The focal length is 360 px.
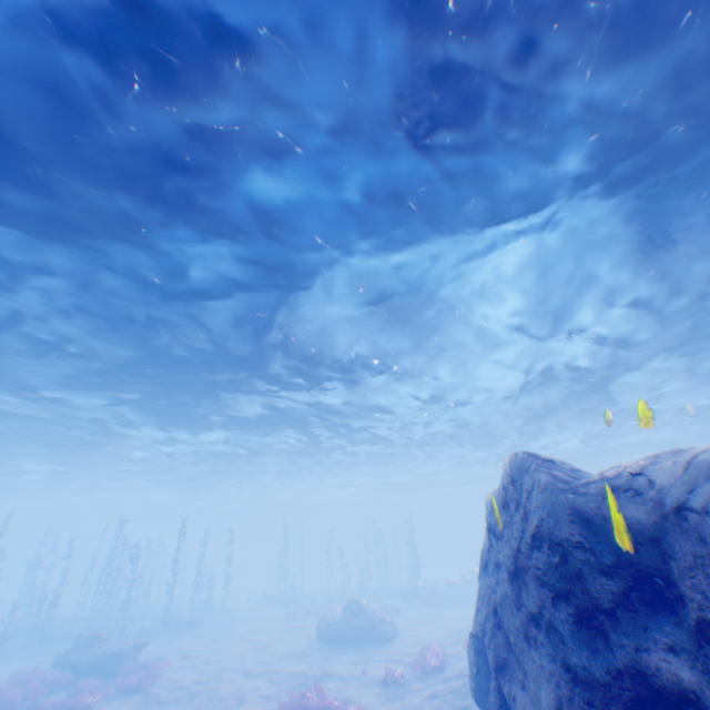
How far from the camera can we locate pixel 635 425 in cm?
2717

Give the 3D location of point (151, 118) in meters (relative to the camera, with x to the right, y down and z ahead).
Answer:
(-3.84, -4.47, 6.70)

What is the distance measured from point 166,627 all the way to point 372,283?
1315 inches

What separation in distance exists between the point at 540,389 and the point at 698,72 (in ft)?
51.9

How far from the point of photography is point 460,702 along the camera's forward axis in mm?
11633

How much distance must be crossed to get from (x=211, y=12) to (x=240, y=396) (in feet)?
53.4

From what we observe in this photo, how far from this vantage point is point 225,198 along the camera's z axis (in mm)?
8281

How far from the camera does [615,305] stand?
502 inches

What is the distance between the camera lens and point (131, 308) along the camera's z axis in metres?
12.0

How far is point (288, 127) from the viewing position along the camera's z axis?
6.93 metres

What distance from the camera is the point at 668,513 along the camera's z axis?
422 cm

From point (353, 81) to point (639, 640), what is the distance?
916cm

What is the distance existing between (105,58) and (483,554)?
12.5m

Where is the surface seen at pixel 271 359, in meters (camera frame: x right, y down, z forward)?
(-3.68, 0.22, 15.59)

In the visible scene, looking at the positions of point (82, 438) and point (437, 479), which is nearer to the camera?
point (82, 438)

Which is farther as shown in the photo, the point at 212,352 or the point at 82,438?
the point at 82,438

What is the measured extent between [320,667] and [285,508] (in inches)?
2595

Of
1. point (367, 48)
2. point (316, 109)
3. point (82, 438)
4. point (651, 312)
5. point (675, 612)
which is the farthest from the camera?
point (82, 438)

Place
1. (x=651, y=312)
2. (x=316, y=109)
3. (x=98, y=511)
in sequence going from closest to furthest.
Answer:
(x=316, y=109)
(x=651, y=312)
(x=98, y=511)

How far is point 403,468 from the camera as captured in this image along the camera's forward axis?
4025 centimetres

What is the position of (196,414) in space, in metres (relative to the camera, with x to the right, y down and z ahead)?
(-9.62, 3.61, 21.59)

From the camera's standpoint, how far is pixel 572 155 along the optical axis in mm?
7648

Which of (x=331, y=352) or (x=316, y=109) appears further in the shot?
(x=331, y=352)
